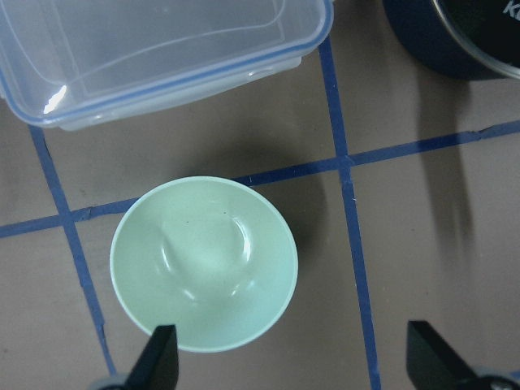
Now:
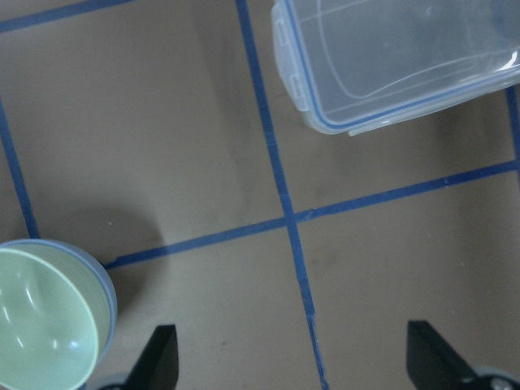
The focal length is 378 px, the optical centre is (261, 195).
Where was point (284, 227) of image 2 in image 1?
[60, 227]
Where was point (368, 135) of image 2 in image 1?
[153, 122]
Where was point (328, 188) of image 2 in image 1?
[108, 183]
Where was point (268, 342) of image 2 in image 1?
[54, 349]
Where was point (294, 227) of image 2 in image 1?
[72, 227]
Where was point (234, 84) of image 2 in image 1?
out of view
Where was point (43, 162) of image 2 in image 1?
out of view
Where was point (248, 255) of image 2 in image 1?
[20, 256]
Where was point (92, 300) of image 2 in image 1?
out of view
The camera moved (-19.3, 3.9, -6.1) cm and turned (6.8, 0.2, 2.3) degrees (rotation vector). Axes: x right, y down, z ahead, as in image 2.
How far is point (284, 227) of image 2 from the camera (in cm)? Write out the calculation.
In image 1: (60, 227)
Lens distortion: small
Corrected for the turn = (60, 227) rotated by (-6.8, -0.2, -2.3) degrees = (57, 281)
Parallax in x = 57 - 284 = -227 px
Pixels from centre = 57 - 261 = -204 px
Depth = (focal length · move right - pixels from centre · move ahead) / parallax = (378 · (-19.3) - (-204) · (-6.1)) / (-227) = (-7295.4 - 1244.4) / (-227) = -8539.8 / (-227) = 37.6 cm
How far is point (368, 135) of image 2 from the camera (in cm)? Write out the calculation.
In image 1: (153, 122)
Lens distortion: small
Corrected for the turn = (153, 122) rotated by (-6.8, -0.2, -2.3) degrees = (151, 172)
Parallax in x = 151 - 368 = -217 px
Pixels from centre = 151 - 261 = -110 px
Depth = (focal length · move right - pixels from centre · move ahead) / parallax = (378 · (-19.3) - (-110) · (-6.1)) / (-217) = (-7295.4 - 671) / (-217) = -7966.4 / (-217) = 36.7 cm
